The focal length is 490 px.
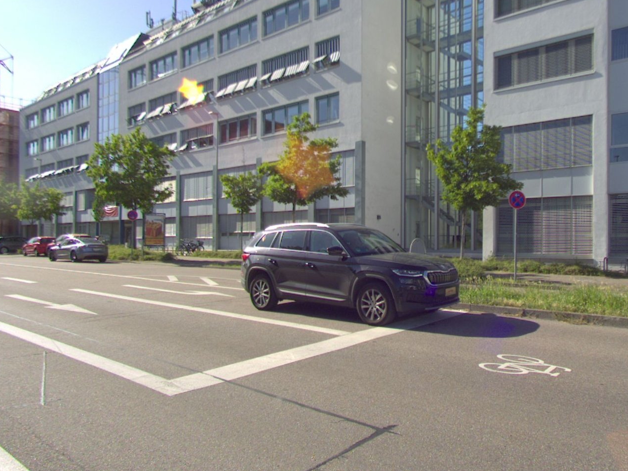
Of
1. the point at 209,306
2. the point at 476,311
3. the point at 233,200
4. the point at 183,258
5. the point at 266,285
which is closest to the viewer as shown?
the point at 476,311

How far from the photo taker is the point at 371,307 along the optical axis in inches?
310

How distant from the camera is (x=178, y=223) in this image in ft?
144

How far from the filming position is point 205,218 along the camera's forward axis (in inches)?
1644

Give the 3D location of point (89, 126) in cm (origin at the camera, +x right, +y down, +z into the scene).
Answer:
(-2426, -1157, 5659)

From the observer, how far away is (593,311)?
7.72 metres

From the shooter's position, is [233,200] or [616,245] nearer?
[616,245]

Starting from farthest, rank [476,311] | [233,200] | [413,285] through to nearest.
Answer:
[233,200] > [476,311] > [413,285]

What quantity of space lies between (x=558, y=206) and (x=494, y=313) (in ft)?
52.9

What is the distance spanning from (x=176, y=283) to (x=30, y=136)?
209 ft

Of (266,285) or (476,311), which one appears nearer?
(476,311)

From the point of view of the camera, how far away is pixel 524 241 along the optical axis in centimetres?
2308

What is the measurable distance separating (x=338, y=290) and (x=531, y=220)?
1775cm

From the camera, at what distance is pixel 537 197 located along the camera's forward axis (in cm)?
2254

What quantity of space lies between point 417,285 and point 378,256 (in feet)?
2.98

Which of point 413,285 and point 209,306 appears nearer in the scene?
point 413,285

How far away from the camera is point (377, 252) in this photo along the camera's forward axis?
27.6 feet

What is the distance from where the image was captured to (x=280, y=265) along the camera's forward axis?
9.47 metres

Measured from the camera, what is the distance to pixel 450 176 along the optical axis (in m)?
21.2

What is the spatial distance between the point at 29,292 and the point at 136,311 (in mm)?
5674

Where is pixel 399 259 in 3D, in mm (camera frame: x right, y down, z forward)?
(1412, 381, 8025)

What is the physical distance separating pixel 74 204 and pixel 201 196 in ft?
81.3

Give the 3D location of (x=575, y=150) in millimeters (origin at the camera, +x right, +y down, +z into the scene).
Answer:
(11826, -3728, 21344)
